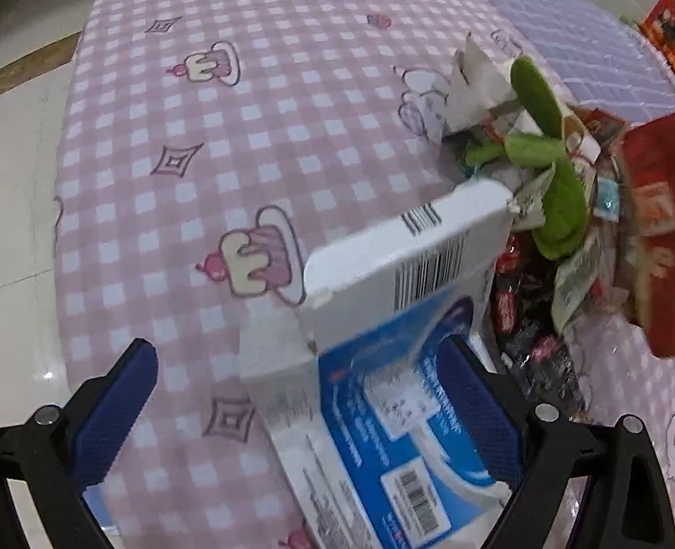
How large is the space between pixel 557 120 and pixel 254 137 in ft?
0.598

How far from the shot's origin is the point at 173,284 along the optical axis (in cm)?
16.1

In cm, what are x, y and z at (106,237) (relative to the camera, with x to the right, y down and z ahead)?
(-12.3, -1.8, 16.0)

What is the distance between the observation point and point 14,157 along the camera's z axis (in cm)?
84.0

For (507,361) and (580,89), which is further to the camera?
(580,89)

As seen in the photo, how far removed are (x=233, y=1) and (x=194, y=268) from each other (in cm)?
25.1

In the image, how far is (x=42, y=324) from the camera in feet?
2.397

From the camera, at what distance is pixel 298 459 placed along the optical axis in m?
0.148

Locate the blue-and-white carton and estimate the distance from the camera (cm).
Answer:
[386,404], 16.4 cm

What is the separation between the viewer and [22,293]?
2.414ft

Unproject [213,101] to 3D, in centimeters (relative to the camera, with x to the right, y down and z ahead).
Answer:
(-7.8, -11.0, 19.8)

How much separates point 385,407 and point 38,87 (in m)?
1.725

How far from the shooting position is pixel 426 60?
249 millimetres

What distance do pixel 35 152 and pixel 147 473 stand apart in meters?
1.324

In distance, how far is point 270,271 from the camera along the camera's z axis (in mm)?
173

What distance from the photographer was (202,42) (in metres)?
0.214

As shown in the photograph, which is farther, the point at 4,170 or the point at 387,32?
the point at 4,170

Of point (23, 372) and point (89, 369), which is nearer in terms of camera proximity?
point (89, 369)
